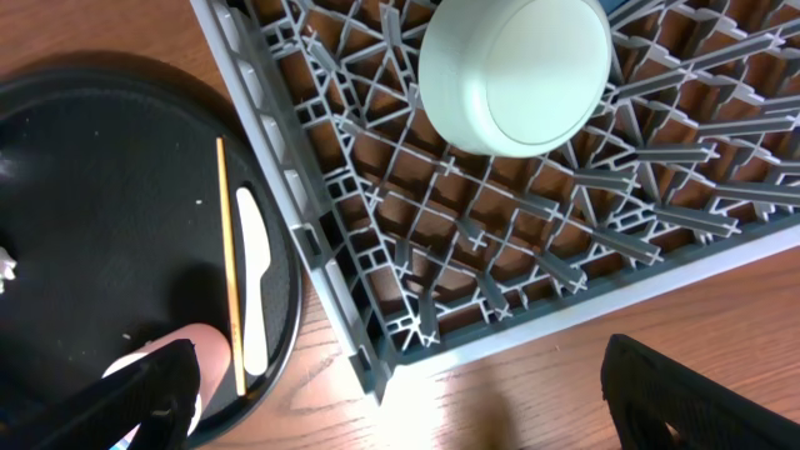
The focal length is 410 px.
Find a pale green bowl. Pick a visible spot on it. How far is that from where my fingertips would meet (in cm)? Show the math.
Where the fingertips would meet: at (395, 372), depth ~ 9.5 cm
Pale green bowl: at (515, 69), depth ~ 21.8 cm
Forward = object depth - fingertip depth = 21.8 - 9.5 = 12.3 cm
Right of the fingertips ~ 6.5 cm
Down from the fingertips ~ -11.8 cm
Total distance = sqrt(forward**2 + right**2 + down**2) = sqrt(12.3**2 + 6.5**2 + (-11.8)**2) = 18.2 cm
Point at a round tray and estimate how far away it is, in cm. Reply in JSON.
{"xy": [101, 226], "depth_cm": 36.7}
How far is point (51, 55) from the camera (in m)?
0.349
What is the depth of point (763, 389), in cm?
37.6
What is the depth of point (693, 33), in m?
0.325
